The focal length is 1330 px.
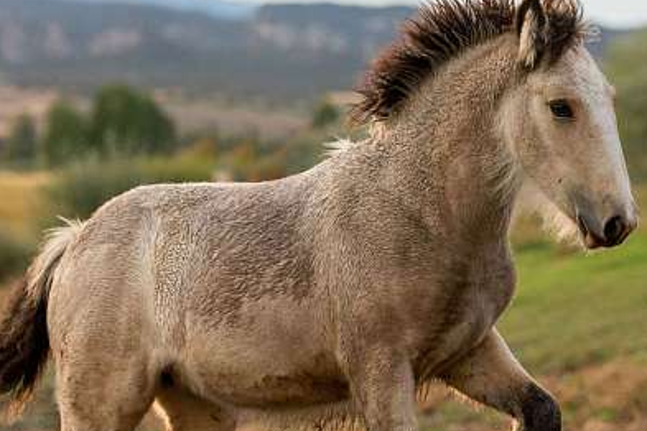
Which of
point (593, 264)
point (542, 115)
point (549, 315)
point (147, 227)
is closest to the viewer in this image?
point (542, 115)

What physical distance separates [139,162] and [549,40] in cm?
4317

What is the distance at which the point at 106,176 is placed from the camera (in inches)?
1782

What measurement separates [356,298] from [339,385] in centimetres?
50

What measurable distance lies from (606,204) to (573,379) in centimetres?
926

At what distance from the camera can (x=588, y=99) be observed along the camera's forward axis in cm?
560

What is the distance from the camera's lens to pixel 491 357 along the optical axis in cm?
619

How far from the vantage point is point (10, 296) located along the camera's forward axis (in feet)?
24.3

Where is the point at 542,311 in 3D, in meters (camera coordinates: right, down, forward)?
(3.34, 1.47, 20.23)

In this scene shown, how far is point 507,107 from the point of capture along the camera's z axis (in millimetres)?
5903

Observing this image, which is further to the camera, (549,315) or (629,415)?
(549,315)

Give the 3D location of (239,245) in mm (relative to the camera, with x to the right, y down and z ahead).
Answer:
(-409, 148, 6508)

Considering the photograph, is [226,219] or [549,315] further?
[549,315]

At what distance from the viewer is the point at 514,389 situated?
6.14m

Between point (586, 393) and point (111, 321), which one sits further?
point (586, 393)

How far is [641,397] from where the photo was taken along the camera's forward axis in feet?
42.5

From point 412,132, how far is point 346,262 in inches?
27.9

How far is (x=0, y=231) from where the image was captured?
166 ft

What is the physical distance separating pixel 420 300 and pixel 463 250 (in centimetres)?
30

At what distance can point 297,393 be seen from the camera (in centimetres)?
633

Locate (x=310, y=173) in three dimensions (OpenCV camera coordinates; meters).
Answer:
(-0.07, -0.21, 6.59)

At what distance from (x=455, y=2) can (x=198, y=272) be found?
71.7 inches

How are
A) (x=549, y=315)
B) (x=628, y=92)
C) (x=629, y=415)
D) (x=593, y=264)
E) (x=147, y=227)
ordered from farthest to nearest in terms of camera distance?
(x=628, y=92), (x=593, y=264), (x=549, y=315), (x=629, y=415), (x=147, y=227)
